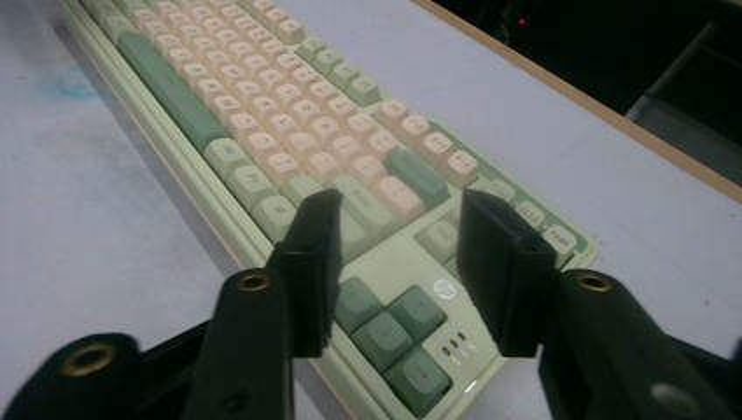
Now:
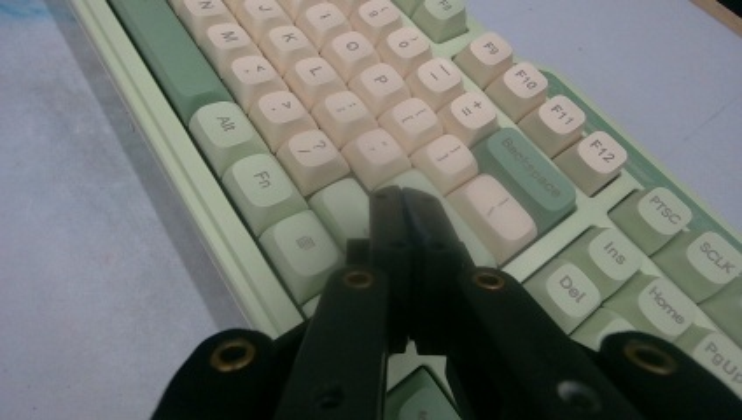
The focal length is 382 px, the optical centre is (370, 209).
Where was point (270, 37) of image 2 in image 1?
[253, 103]
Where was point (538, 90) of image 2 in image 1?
[423, 129]
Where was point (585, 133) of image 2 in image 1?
[452, 152]
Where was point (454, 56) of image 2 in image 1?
[372, 114]
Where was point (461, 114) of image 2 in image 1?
[375, 144]
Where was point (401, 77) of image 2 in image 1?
[338, 125]
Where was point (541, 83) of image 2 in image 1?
[425, 126]
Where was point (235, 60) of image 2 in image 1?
[232, 115]
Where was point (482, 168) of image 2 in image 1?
[388, 172]
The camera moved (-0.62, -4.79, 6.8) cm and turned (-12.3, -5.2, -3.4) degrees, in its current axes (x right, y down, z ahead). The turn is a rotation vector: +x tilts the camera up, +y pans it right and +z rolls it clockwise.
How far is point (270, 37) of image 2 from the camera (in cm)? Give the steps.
Match in image 1: (253, 103)
Lens distortion: small
Without the rotation = (253, 103) rotated by (12.3, 5.2, 3.4) degrees = (291, 5)
Disparity in y = 5 - 37 = -32 px
Pixels from centre = 5 - 209 = -204 px
Depth = (focal length * move down - pixels from centre * move ahead) / disparity = (382 * (-4.79) - (-204) * 6.8) / (-32) = (-1829.78 - (-1387.2)) / (-32) = -442.58 / (-32) = 13.8 cm
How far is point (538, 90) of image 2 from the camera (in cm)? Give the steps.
Match in image 1: (423, 129)
Lens distortion: small
Without the rotation = (423, 129) rotated by (12.3, 5.2, 3.4) degrees = (472, 40)
Disparity in x = 472 - 538 = -66 px
Pixels from centre = 472 - 370 = 102 px
Depth = (focal length * move right - pixels from centre * move ahead) / disparity = (382 * (-0.62) - 102 * 6.8) / (-66) = (-236.84 - 693.6) / (-66) = -930.44 / (-66) = 14.1 cm
